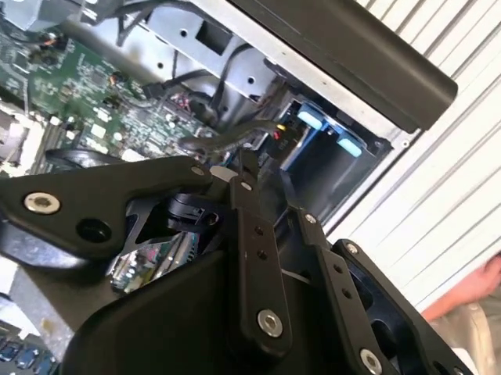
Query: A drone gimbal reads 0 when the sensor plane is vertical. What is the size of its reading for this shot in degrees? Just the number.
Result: 66
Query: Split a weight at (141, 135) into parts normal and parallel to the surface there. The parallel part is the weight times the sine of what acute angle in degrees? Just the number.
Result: 2
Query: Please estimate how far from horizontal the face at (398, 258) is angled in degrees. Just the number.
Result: 0
